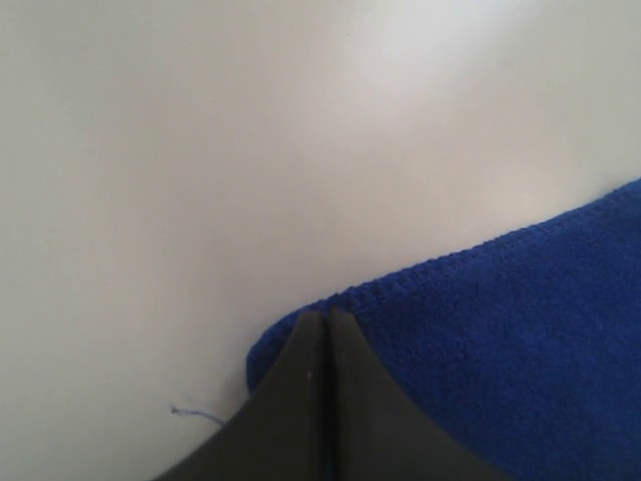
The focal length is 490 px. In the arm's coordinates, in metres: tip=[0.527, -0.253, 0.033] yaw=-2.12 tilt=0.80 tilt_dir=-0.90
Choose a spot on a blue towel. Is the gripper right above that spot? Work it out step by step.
Blue towel: at (508, 336)
Going straight down, the gripper lands at: (302, 357)
Gap right in the image: about 0.055 m
Gap up in the image: about 0.006 m
Image right, in the arm's axes = (cos(yaw), sin(yaw)) = (cos(-2.12), sin(-2.12)) = (-0.522, -0.853)
Image up, in the arm's axes = (-sin(yaw), cos(yaw)) = (0.853, -0.522)
Move = gap right * image right + gap up * image up = 0.055 * (-0.522, -0.853) + 0.006 * (0.853, -0.522) = (-0.024, -0.050) m
New position = tip + move = (0.527, -0.253) + (-0.024, -0.050) = (0.503, -0.303) m
Distance to move = sqrt((-0.024)^2 + (-0.050)^2) = 0.055 m
Lined up (within 0.02 m)? 0.055 >= 0.02, so no
